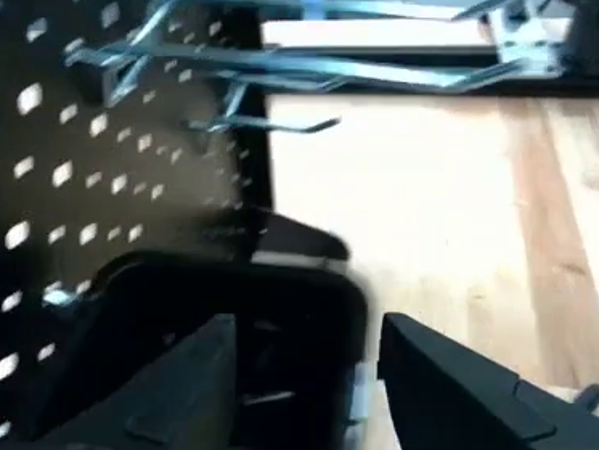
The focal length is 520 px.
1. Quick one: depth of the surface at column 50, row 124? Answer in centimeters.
About 14.6 centimeters
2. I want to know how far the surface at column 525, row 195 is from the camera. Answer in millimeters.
About 441 millimeters
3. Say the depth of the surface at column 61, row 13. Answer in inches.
About 5.7 inches
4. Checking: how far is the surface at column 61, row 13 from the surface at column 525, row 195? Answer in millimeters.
About 391 millimeters
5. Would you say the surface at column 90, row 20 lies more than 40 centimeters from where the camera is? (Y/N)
N
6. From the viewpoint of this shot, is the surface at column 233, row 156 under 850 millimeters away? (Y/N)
Y
